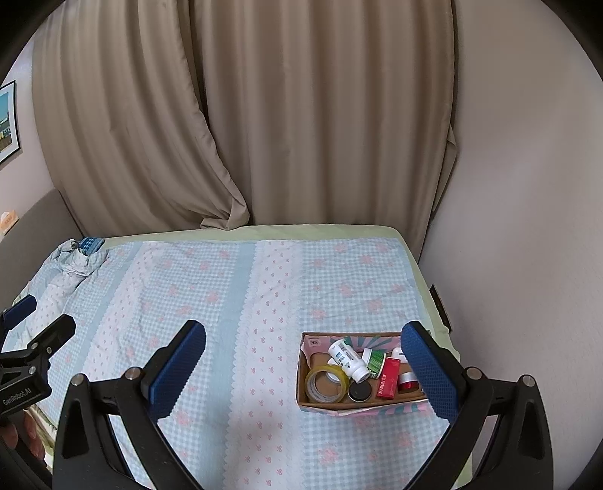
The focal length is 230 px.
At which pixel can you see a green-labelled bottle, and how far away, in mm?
(374,362), 460 mm

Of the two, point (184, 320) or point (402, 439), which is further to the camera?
point (184, 320)

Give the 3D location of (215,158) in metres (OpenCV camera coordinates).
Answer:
(-0.313, -0.364, 0.740)

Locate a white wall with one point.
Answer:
[528,226]

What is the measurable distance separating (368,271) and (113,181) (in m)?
1.23

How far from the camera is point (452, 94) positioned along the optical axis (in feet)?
1.69

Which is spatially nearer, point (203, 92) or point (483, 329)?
point (483, 329)

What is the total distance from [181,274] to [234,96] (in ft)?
2.29

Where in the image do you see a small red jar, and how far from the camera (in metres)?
(408, 381), 0.426 metres

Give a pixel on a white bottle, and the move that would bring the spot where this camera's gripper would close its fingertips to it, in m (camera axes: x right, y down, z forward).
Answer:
(349, 358), offset (0.100, 0.175, 0.316)

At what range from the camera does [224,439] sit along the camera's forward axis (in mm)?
380

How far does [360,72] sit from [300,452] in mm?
1098

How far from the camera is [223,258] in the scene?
32.24 inches

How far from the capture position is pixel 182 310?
0.65 m

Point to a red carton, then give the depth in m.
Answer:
[389,378], 0.446 m

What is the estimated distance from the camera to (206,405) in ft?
1.45

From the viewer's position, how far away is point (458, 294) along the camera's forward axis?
2.306ft

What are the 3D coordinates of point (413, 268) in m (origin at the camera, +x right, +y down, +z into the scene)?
(0.403, 0.037, 0.753)

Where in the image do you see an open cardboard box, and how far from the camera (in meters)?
(302, 381), 0.437 meters

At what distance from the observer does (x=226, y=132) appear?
744 millimetres

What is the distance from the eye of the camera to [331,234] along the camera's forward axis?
2.952 feet

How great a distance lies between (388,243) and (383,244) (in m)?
0.02

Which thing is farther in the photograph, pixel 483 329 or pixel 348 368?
pixel 483 329
